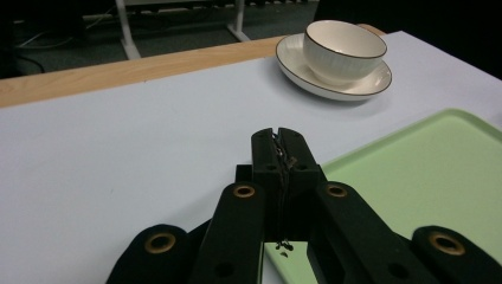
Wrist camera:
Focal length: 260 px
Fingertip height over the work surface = 5.1 inches
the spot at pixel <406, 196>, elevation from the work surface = 0.0 inches
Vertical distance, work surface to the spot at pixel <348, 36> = 2.4 inches
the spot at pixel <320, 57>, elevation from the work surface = 2.2 inches
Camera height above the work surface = 8.4 inches
